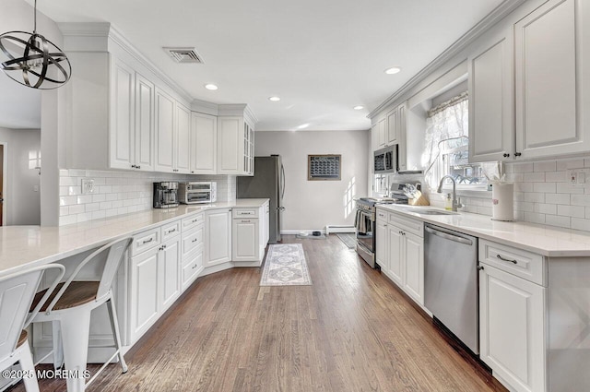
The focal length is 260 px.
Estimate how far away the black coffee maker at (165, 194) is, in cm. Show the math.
Opposite edges: (165, 181), (165, 208)
Real size ≈ 33.3 cm
Size in the image = 208 - 181 = 27 px
Depth = focal length × real size / size in the image = 260 × 33.3 / 27 = 320.7 cm
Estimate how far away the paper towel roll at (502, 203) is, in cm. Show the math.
Opposite edges: (502, 182), (503, 221)
Real size ≈ 30.1 cm
Size in the image = √((503 - 502)² + (221 - 182)²) = 39 px
Depth = focal length × real size / size in the image = 260 × 30.1 / 39 = 200.7 cm
